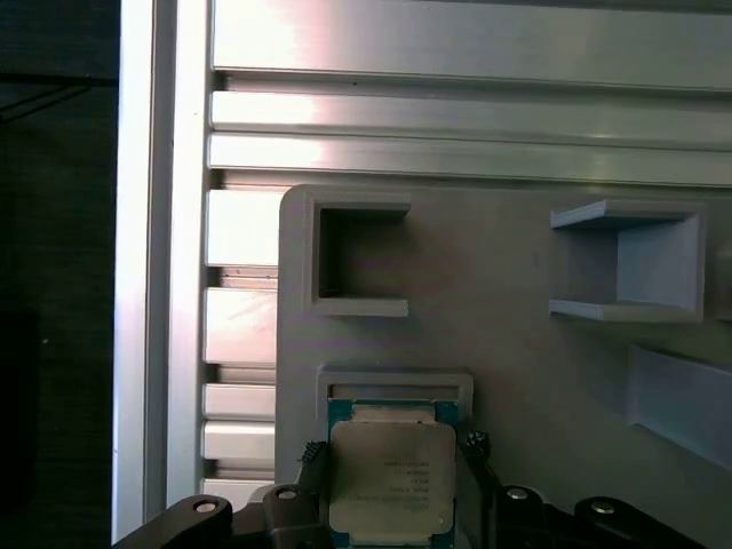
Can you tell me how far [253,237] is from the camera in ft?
0.61

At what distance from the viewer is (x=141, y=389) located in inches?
7.32

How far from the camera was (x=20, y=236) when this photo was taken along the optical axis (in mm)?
1020

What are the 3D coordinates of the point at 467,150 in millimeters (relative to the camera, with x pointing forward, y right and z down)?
(185, 42, -53)

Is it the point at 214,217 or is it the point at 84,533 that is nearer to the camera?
the point at 214,217

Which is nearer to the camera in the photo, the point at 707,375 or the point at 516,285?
the point at 707,375

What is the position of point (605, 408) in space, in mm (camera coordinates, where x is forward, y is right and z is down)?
(182, 98, 52)

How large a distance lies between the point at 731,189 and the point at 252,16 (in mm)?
210

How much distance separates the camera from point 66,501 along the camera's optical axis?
1028mm

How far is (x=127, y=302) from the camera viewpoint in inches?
7.28

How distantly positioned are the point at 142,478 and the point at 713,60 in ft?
0.96

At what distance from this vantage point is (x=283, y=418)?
0.18 meters

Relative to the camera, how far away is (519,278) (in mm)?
180

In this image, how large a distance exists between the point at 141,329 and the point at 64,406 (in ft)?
3.48

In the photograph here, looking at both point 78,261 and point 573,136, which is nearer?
point 573,136

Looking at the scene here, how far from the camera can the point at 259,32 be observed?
183mm

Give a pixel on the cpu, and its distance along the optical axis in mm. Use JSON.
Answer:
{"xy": [392, 486], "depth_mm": 151}

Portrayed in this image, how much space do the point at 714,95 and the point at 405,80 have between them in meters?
0.13
